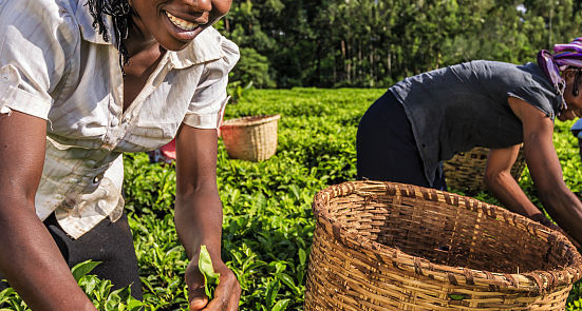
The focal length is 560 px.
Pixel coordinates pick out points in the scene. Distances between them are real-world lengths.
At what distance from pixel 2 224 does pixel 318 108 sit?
11.8 meters

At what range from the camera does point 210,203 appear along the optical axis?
1870mm

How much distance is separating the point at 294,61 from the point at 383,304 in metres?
35.2

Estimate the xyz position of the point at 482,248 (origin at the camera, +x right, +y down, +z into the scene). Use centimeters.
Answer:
(79, 38, 222)

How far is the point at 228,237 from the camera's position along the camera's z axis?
273 cm

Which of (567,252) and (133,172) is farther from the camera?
(133,172)

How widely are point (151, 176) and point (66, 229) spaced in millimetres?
2126

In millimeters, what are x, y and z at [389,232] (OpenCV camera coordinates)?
(427, 329, 2347)

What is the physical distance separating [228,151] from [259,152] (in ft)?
1.31

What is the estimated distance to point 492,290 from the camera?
1349mm

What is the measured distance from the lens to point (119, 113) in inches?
63.8

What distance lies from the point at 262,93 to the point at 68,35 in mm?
17904

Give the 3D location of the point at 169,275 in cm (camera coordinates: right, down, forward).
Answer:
(-52, 53, 249)

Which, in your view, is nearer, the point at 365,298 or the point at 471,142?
the point at 365,298

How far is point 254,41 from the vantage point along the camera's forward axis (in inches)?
1322

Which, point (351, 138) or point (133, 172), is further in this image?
point (351, 138)

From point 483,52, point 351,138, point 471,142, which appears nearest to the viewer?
point 471,142

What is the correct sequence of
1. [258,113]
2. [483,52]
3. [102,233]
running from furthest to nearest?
1. [483,52]
2. [258,113]
3. [102,233]

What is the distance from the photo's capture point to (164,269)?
2.51m

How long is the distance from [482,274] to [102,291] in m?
1.04

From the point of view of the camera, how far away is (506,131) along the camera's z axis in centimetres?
297

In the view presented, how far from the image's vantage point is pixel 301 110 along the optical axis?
1270cm

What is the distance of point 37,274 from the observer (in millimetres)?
1083
